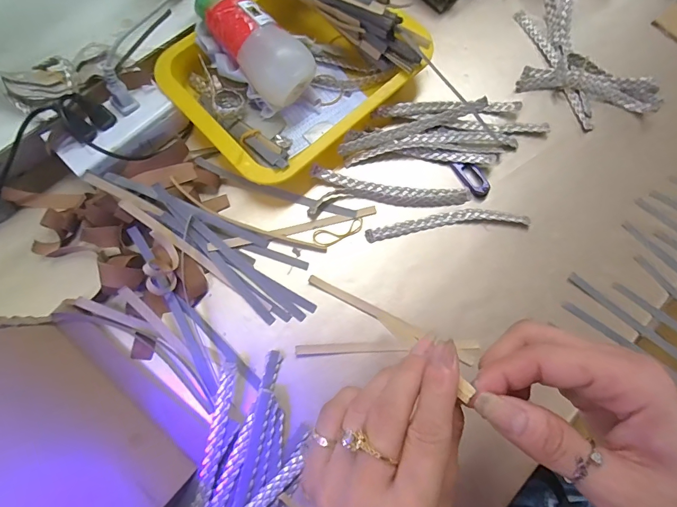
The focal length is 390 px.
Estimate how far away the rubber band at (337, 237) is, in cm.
40.6
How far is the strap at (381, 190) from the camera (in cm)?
41.3
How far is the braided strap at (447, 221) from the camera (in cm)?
40.7
